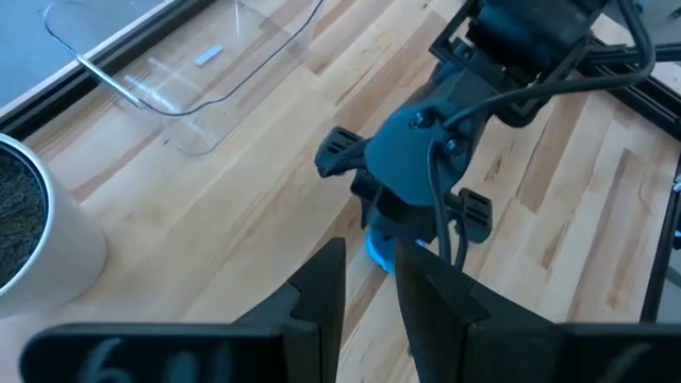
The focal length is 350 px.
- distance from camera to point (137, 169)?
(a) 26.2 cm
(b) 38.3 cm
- (b) 38.3 cm
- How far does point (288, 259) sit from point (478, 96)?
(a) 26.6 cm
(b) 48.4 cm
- (a) 26.6 cm
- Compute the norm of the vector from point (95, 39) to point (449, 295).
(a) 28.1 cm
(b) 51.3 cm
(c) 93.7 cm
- (b) 51.3 cm
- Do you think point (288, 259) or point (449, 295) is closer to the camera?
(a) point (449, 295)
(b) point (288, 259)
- (a) point (449, 295)
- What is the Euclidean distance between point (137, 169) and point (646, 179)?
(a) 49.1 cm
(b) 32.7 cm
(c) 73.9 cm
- (c) 73.9 cm
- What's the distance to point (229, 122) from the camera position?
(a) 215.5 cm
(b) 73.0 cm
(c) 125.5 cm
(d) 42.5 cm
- (d) 42.5 cm
